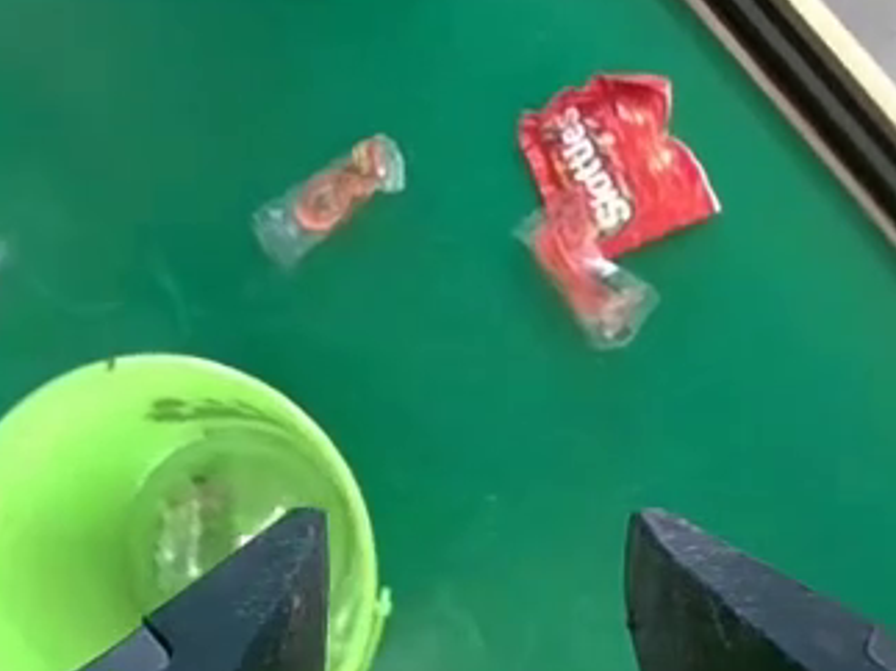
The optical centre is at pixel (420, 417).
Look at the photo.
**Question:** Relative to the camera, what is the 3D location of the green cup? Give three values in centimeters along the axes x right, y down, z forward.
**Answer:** (-10.9, 0.9, 37.6)

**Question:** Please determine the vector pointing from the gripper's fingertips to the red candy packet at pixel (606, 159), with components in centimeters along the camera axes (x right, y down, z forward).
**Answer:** (7.5, -12.9, 29.1)

